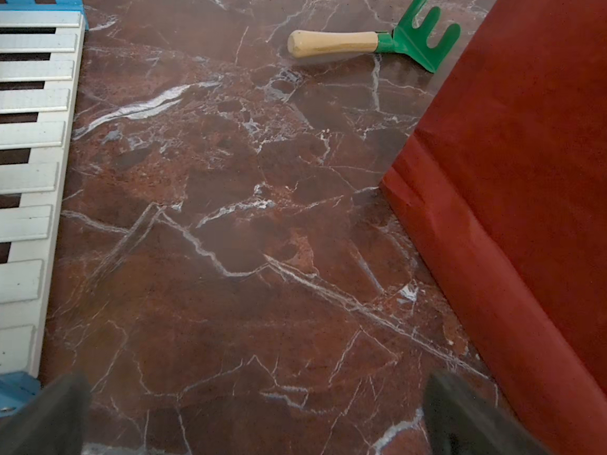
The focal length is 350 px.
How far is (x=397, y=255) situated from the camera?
248 mm

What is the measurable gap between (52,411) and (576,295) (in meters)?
0.186

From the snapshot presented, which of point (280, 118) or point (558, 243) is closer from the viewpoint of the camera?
point (558, 243)

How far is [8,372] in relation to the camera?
146mm

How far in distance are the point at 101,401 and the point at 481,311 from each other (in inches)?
7.94

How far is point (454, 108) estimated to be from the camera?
18.9 centimetres

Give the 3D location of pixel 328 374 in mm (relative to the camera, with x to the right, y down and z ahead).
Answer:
(11, 72, 202)

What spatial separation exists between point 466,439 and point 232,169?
0.657 ft

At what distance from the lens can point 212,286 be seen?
20.7cm

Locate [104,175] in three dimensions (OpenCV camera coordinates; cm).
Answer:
(-13.5, -3.3, 22.1)

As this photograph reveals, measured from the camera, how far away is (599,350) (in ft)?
0.533

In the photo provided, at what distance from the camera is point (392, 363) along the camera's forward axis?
0.699 ft

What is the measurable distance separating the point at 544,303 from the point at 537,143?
0.068 metres

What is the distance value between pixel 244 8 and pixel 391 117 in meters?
0.188

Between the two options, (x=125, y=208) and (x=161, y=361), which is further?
(x=125, y=208)

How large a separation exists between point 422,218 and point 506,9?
115mm

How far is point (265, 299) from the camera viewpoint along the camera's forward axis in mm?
211

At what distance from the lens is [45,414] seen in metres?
0.075

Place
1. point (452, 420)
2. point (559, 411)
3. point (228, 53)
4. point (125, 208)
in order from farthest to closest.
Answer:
point (228, 53) → point (125, 208) → point (559, 411) → point (452, 420)

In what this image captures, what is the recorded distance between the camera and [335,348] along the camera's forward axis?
209 millimetres

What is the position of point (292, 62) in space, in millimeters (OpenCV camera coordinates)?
(-11, -146, 322)

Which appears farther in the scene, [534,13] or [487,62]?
[487,62]

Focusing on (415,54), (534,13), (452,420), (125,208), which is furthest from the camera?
(415,54)
